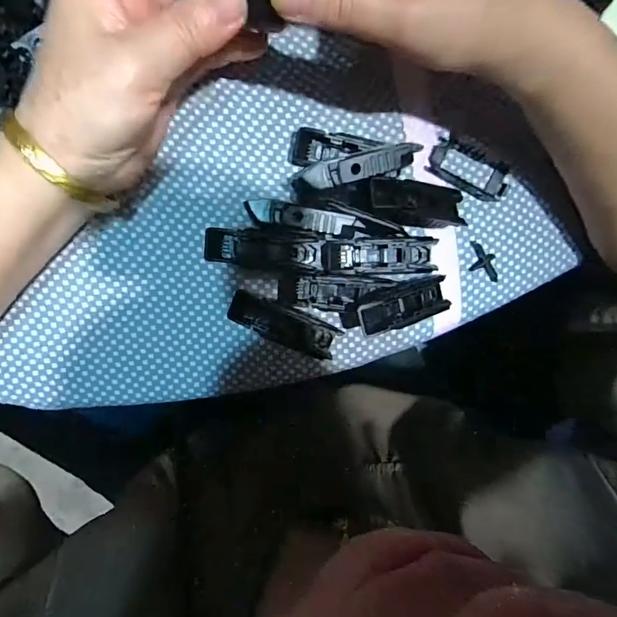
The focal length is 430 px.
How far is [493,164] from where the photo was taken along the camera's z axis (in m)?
0.265

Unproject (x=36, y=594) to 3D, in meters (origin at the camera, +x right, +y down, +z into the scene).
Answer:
(-0.105, 0.110, 0.157)

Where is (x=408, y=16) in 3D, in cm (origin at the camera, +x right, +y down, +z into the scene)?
(3.7, -10.8, 16.4)

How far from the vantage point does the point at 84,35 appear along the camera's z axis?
0.529 ft

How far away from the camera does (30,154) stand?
17.3cm

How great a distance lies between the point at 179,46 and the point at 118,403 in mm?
192

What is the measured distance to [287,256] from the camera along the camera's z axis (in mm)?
252

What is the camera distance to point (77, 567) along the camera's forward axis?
0.173 metres

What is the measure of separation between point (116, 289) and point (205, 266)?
0.172 ft

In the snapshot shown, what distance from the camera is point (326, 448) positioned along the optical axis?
0.986 ft

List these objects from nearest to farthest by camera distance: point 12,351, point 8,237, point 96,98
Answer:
point 96,98, point 8,237, point 12,351

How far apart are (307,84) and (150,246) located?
130 millimetres

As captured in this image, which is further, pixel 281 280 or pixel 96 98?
pixel 281 280

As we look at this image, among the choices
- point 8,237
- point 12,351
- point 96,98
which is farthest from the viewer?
point 12,351

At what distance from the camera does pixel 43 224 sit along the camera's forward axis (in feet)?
0.631

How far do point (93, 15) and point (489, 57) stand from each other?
153mm

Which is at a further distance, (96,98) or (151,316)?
(151,316)

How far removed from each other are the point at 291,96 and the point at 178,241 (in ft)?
0.347

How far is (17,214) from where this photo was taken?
0.183 metres

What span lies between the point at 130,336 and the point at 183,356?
0.033m

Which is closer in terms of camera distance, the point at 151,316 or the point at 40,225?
the point at 40,225

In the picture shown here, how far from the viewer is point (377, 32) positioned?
0.555ft

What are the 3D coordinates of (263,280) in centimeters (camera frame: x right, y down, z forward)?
(-2.7, -1.7, 25.5)
